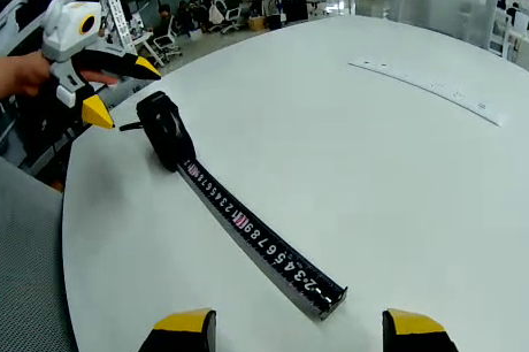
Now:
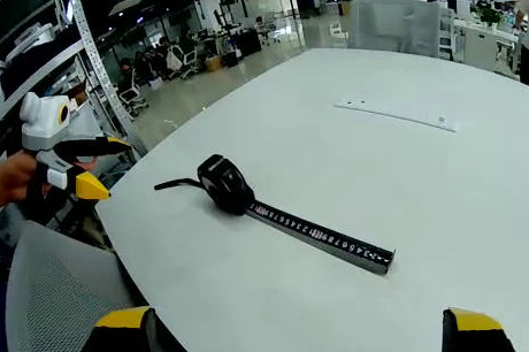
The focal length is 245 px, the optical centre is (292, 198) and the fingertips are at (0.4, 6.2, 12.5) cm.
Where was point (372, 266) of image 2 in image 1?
[301, 302]
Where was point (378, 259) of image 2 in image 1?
[316, 292]
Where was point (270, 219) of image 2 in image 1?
[197, 183]
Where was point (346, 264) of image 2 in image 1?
[268, 281]
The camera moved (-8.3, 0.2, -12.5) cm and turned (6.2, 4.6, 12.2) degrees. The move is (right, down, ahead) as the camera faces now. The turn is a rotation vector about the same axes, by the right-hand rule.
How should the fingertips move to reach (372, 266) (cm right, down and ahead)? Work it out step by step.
In image 1: (301, 302)
Lens distortion: small
Corrected for the turn = (301, 302) rotated by (-6.2, -4.6, -12.2) degrees = (307, 332)
Parallax in y = 332 - 266 = 66 px
Pixels from centre = 332 - 198 = 134 px
Depth = (focal length * move down - pixels from centre * move ahead) / parallax = (245 * 0.2 - 134 * (-12.5)) / 66 = (49 - (-1675)) / 66 = 1724 / 66 = 26.1 cm
Right of the camera ~ 9.2 cm
Down from the camera ~ 7.8 cm
From the fingertips = (right, down, depth) - fingertips = (9.2, 7.8, 26.1) - (0.4, 6.2, 12.5) = (8.8, 1.6, 13.6) cm
Between the fingers? no
